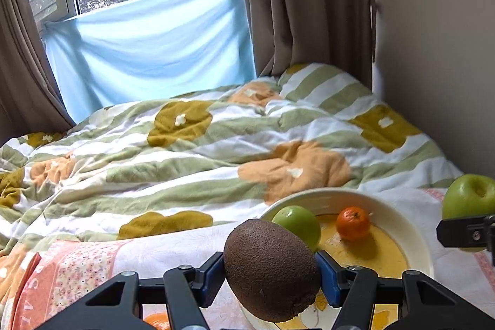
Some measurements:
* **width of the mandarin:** 0.04 metres
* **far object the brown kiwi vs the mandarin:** the mandarin
